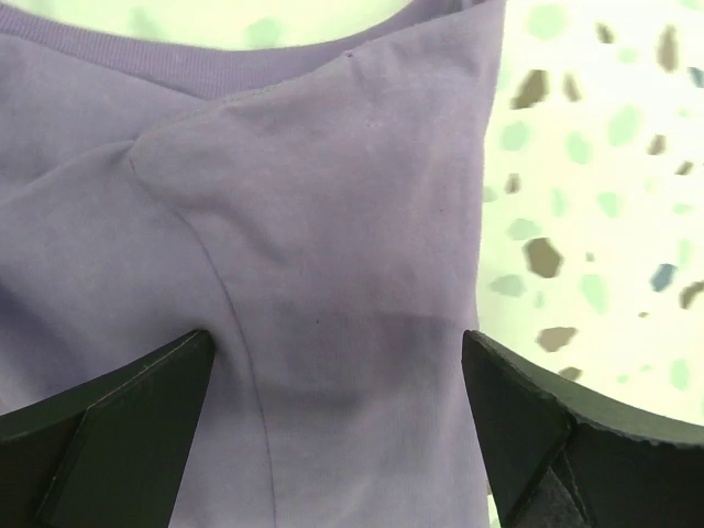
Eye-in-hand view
point (315, 231) distance from point (578, 125) (mm): 125
point (509, 295) camera distance (mm): 184
point (578, 125) observed depth (mm): 182
